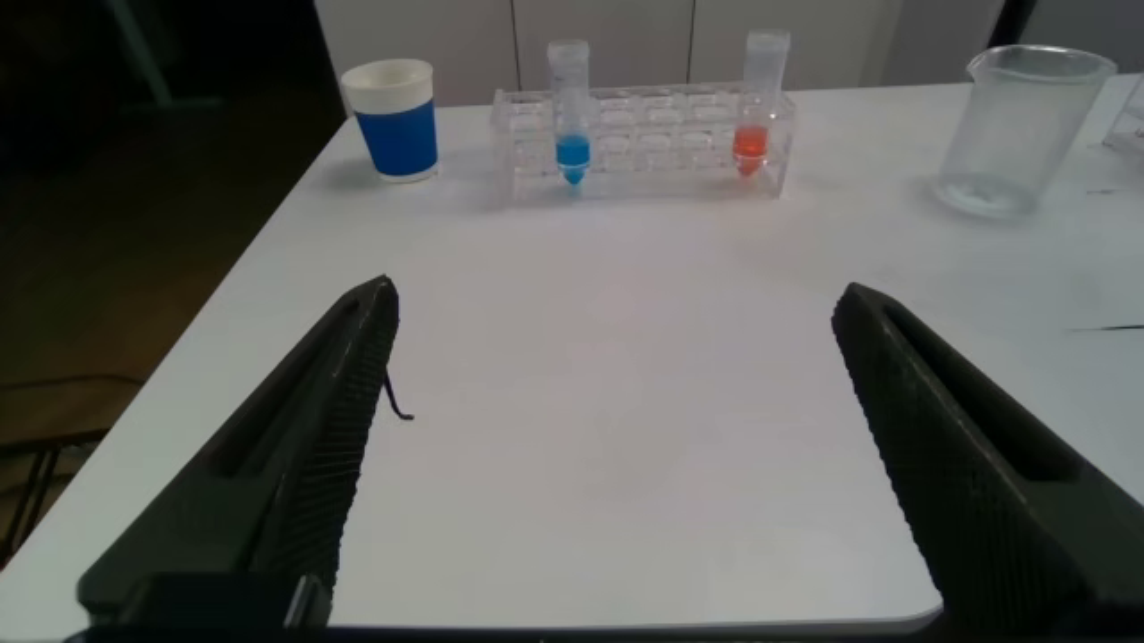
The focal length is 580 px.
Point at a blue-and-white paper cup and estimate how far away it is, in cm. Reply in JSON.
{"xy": [386, 86], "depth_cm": 46.9}
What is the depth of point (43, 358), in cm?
157.4
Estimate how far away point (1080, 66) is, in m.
0.411
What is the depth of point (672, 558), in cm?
25.5
